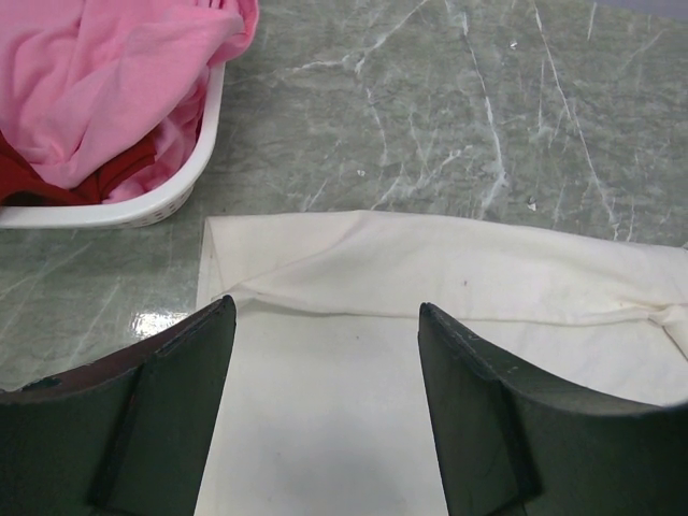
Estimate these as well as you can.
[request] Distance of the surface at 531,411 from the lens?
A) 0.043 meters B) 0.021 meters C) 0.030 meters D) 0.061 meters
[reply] D
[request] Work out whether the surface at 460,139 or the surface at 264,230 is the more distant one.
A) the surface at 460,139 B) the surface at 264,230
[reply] A
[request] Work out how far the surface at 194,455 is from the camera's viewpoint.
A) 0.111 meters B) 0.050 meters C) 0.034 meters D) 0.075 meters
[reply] A
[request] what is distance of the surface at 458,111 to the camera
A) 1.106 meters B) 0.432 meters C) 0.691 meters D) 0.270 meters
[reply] B
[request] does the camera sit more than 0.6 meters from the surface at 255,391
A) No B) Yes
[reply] A
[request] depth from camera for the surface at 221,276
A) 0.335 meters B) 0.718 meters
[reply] A
